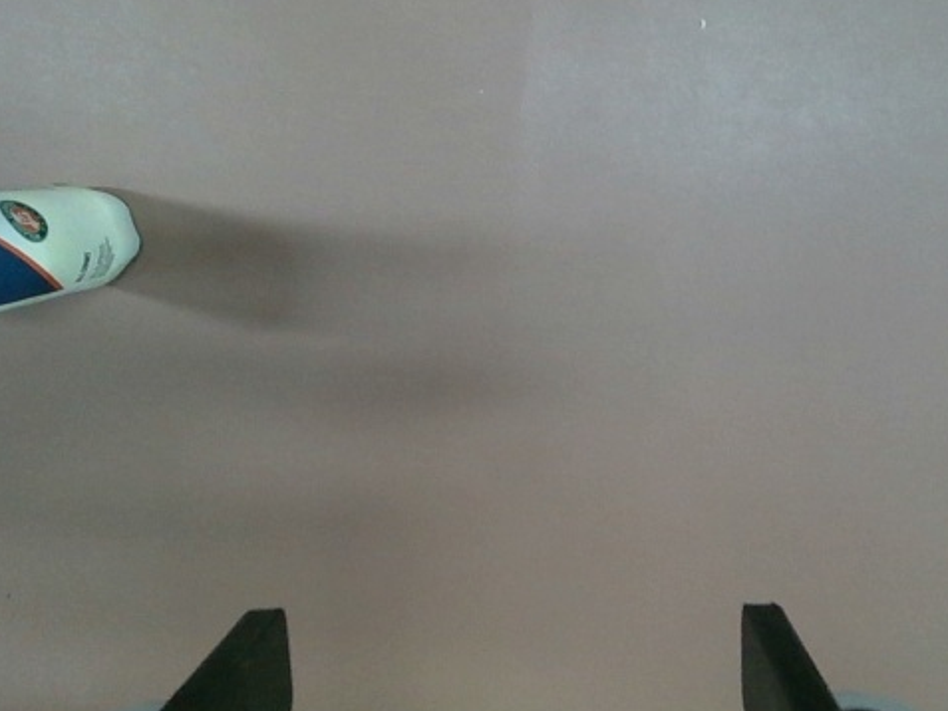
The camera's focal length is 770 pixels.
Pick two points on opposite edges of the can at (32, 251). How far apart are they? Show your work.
Real size ≈ 6.9 cm
Edge pixels: (30, 190), (34, 301)
Size in pixels = √((34 − 30)² + (301 − 190)²) = 111 px
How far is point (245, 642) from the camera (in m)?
0.134
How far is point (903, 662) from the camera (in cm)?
63.9
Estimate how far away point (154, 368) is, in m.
0.594
